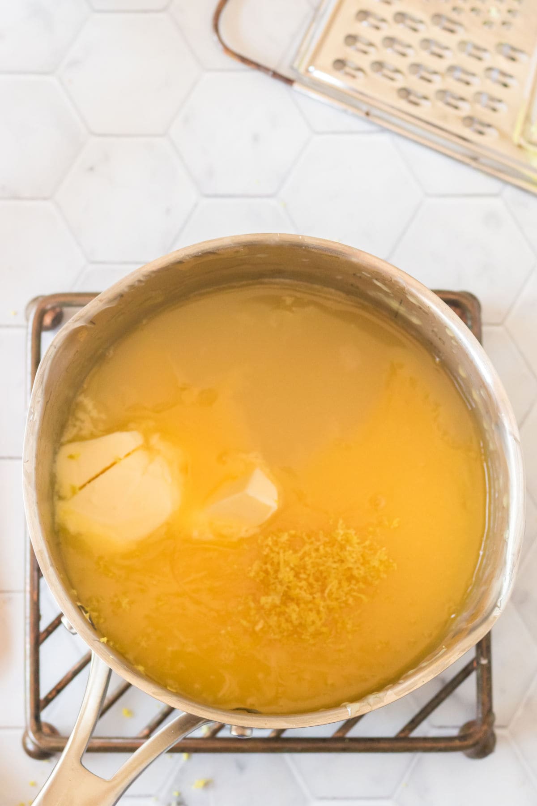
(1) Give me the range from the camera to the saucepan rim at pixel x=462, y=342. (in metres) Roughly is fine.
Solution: 0.34 m
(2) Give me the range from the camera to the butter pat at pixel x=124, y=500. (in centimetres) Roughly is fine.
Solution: 36 cm
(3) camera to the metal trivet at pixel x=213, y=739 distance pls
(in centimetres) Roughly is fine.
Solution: 39 cm
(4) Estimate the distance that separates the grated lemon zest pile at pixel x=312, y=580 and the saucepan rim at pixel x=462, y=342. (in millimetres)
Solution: 103 mm
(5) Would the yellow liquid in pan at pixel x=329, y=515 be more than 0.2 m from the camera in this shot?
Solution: yep
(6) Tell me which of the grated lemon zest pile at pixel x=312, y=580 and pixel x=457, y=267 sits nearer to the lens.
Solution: the grated lemon zest pile at pixel x=312, y=580
